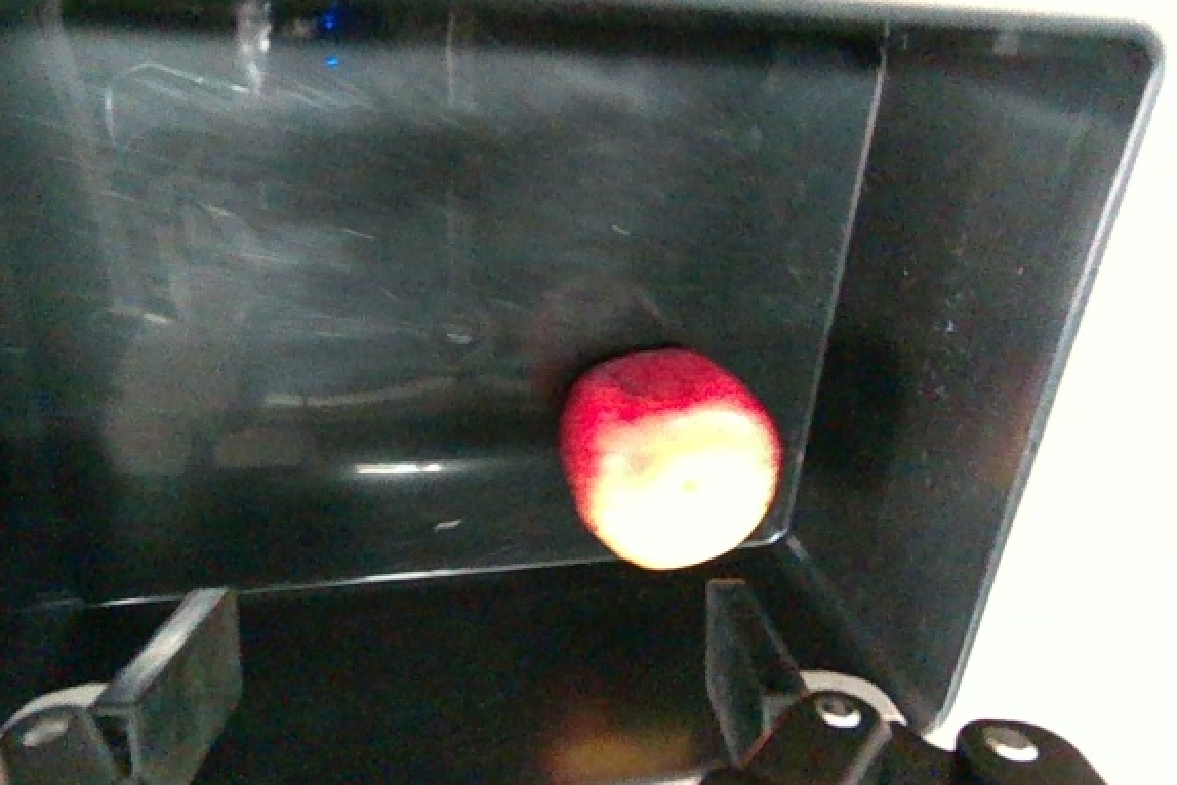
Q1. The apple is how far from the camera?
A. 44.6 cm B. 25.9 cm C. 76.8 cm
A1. B. 25.9 cm

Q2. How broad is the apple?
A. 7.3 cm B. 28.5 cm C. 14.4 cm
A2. A. 7.3 cm

